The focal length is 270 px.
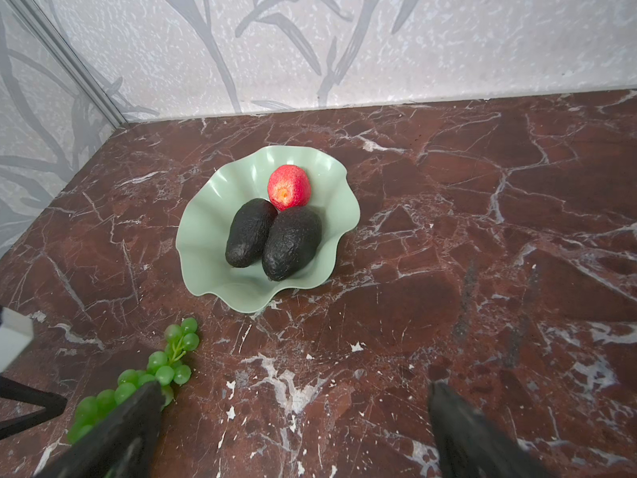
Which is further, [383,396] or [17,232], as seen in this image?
[17,232]

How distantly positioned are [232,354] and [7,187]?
0.658 meters

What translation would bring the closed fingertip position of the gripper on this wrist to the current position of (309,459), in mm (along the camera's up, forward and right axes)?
(-132, 144, 2)

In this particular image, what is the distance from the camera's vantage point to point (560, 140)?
0.382 meters

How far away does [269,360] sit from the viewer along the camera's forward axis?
0.946 ft

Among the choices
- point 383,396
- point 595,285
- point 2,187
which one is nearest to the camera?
point 383,396

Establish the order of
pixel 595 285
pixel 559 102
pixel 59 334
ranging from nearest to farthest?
pixel 595 285
pixel 59 334
pixel 559 102

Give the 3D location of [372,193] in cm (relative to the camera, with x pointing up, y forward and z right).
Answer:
(5.9, 38.9, 7.4)

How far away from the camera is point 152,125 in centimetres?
63.9

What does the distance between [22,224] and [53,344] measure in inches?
15.63

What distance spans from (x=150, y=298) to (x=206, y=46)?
470mm

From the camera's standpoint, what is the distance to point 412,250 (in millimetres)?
331

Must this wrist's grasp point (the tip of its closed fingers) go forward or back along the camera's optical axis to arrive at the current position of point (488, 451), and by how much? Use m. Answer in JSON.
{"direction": "back", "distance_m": 0.024}

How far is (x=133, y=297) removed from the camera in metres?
0.365

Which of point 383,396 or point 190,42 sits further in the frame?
point 190,42

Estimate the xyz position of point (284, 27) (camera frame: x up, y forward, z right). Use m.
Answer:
(0.346, 0.468, -0.062)

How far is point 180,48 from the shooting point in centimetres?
53.1

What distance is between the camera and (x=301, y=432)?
250 mm

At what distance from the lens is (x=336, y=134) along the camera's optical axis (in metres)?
0.475

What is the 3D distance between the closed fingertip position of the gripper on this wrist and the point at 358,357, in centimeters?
20.0

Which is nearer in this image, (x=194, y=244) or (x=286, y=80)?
(x=194, y=244)

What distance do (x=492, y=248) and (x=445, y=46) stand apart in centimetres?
31.9

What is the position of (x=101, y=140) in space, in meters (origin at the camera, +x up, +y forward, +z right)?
(0.258, 0.689, -0.605)

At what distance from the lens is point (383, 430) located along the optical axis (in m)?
0.242

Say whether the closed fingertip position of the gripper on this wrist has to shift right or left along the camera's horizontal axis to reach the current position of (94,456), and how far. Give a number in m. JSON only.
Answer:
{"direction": "left", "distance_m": 0.042}

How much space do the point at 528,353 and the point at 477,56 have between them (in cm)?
41.3

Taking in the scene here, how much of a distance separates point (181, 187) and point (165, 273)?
0.568 feet
